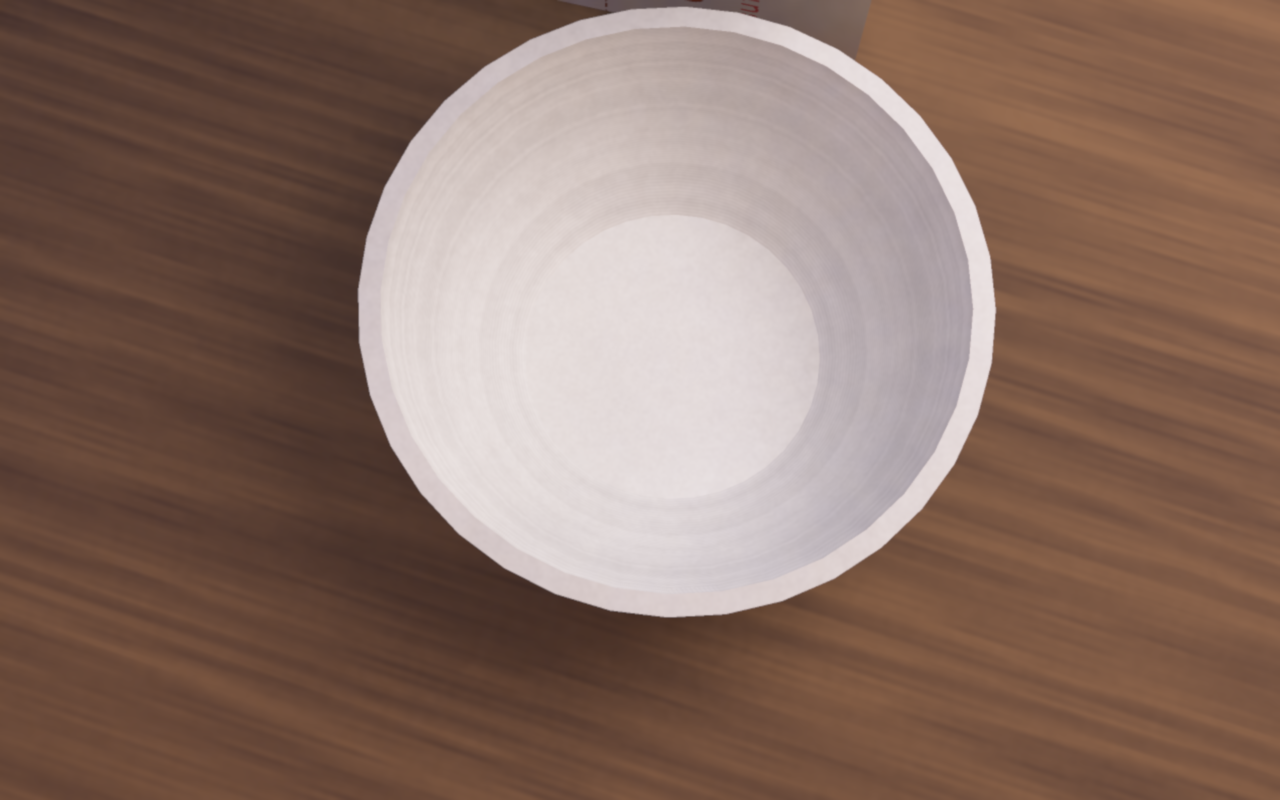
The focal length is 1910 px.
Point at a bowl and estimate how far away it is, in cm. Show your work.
Position in the image: (676, 311)
Opposite edges: (371, 226), (981, 397)
Size in the image = sqrt((981 - 371)^2 + (397 - 226)^2) = 634 px
Real size ≈ 8.6 cm
Depth = focal length * real size / size in the image = 1910 * 8.6 / 634 = 25.9 cm
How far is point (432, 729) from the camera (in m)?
0.275
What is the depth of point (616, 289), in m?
0.288
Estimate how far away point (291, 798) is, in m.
0.273
